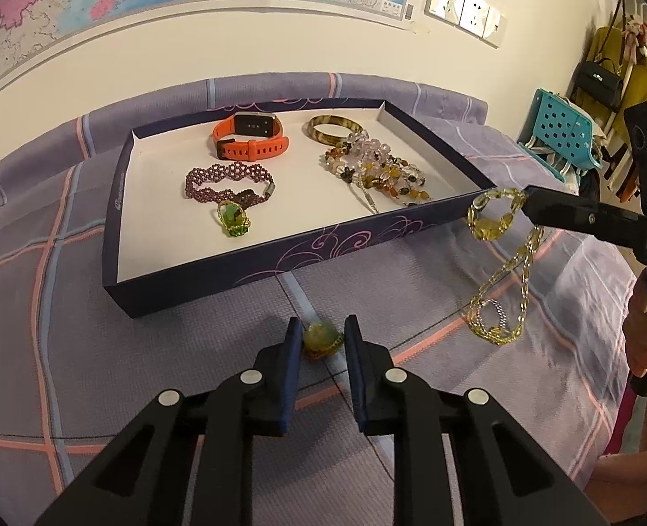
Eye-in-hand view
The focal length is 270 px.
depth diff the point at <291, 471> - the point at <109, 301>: -3.1 centimeters.
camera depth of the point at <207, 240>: 15.9 centimeters.
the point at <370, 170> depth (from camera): 21.3 centimeters.
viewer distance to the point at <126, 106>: 21.4 centimeters.
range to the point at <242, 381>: 7.5 centimeters.
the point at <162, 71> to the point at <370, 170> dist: 27.4 centimeters.
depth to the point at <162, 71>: 21.9 centimeters.
